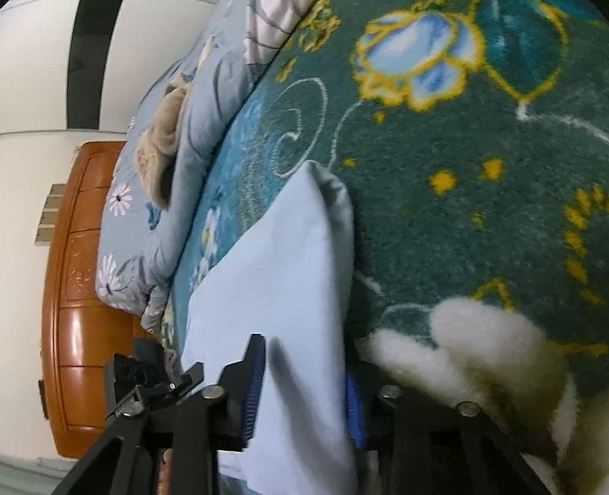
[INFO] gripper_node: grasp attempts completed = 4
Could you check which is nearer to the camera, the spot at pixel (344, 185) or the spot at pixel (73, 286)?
The spot at pixel (344, 185)

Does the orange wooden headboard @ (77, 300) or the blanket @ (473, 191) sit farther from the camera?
The orange wooden headboard

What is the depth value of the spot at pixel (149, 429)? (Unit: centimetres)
5.7 centimeters

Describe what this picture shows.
A black robotic gripper holds a pale blue cloth above a bed covered with a dark green floral blanket, with bedding and a wooden headboard in the background.

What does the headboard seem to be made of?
Polished wood

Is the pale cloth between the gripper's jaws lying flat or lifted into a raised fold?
It is lifted into a raised fold.

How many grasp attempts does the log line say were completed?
The log line says 4 grasp attempts were completed.

